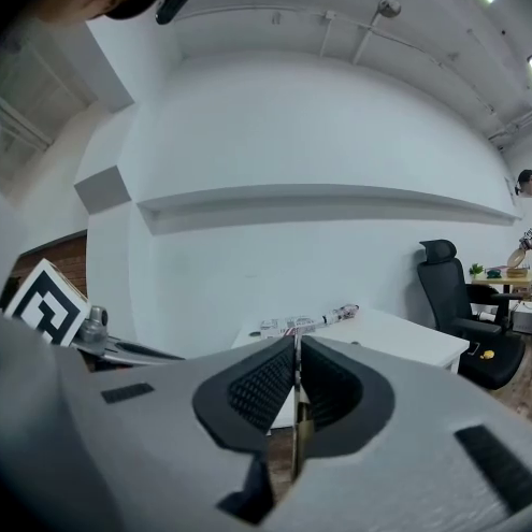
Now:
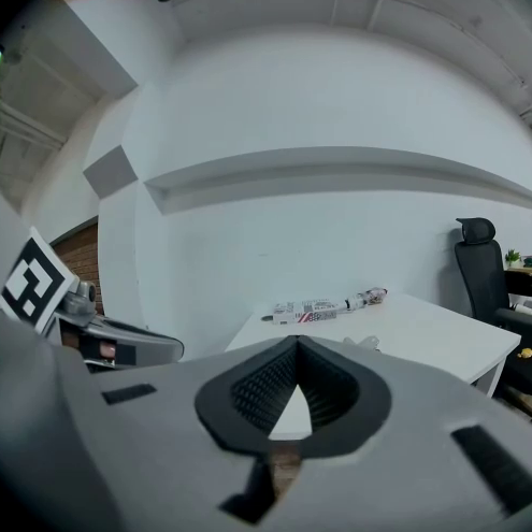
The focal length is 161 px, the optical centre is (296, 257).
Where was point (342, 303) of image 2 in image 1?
[320, 319]
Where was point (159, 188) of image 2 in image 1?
[151, 209]
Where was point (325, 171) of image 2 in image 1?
[305, 202]
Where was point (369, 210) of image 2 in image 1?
[343, 237]
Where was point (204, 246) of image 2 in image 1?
[194, 267]
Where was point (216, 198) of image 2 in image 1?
[206, 222]
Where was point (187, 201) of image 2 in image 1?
[178, 223]
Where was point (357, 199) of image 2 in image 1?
[333, 227]
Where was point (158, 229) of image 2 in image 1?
[149, 248]
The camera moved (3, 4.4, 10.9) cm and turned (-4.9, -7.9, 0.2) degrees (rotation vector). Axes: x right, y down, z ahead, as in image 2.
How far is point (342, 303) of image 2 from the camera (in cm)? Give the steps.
Same point in image 1: (320, 319)
Lens distortion: small
With the camera's turn undone = (320, 319) rotated by (4.9, 7.9, -0.2) degrees = (342, 305)
Parallax in y = 305 - 303 = 2 px, too small to triangulate
Depth by eye ~ 69.3 cm
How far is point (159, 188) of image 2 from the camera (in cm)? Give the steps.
Same point in image 1: (151, 209)
Lens distortion: too large to triangulate
Depth by eye ~ 72.6 cm
